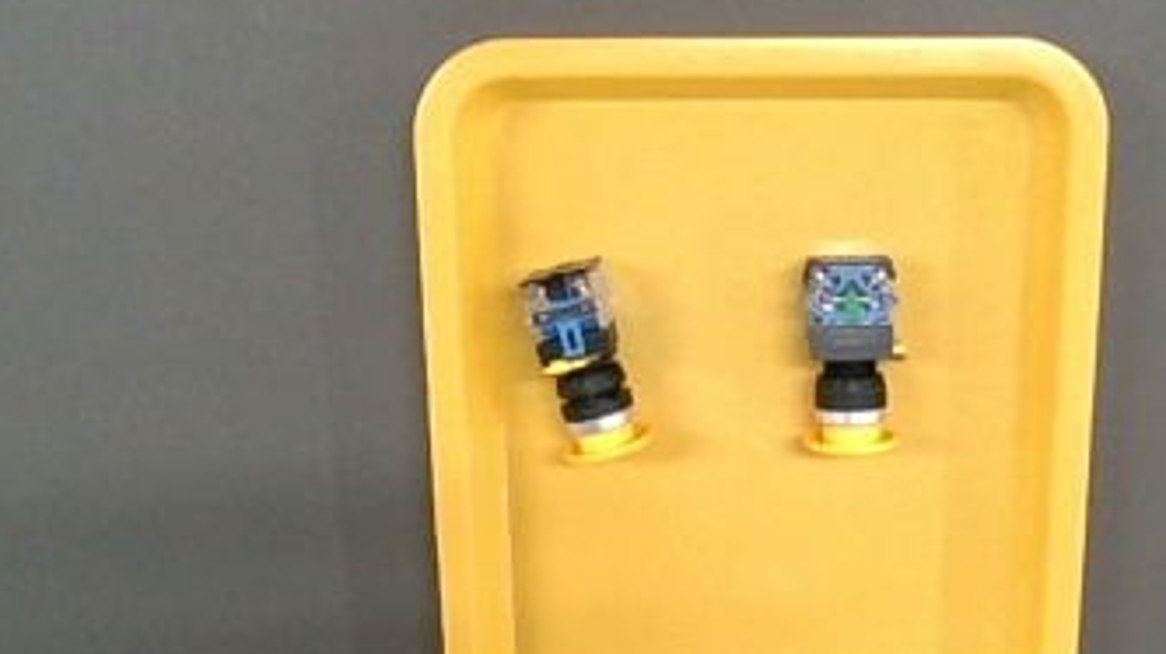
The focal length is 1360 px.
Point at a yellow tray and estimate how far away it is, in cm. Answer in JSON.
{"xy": [723, 624], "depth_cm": 59.0}
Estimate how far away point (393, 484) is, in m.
0.582
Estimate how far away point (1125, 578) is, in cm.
58.0
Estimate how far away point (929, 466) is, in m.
0.569
